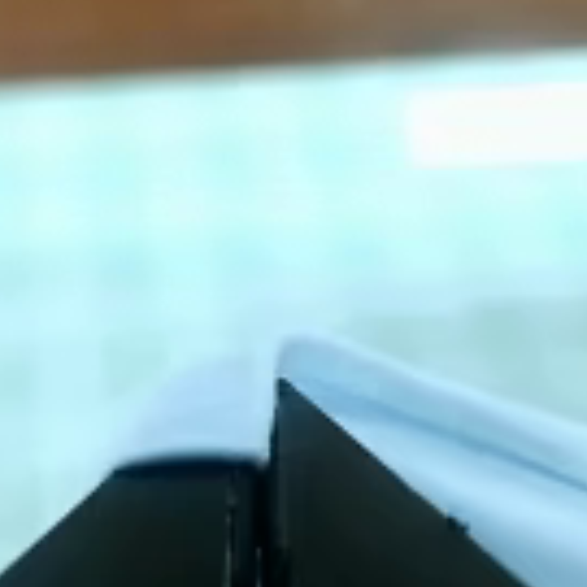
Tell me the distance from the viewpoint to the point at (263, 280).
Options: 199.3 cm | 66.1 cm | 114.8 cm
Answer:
66.1 cm
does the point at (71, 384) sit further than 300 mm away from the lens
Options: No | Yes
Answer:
Yes
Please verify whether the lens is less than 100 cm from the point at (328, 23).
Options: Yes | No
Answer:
Yes
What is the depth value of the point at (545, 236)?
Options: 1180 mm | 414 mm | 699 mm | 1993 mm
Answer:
699 mm
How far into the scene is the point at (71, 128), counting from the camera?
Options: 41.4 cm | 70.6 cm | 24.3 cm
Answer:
70.6 cm
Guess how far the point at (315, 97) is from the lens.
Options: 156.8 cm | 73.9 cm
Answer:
73.9 cm
